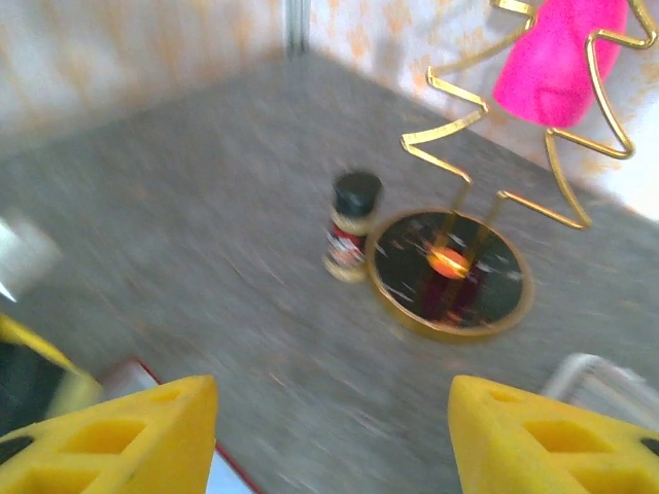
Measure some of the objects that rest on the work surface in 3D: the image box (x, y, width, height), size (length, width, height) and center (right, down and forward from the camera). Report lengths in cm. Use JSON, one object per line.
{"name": "spice jar", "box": [323, 171, 59, 111], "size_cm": [3.9, 3.5, 10.3], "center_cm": [1.8, -1.1, 36.1]}

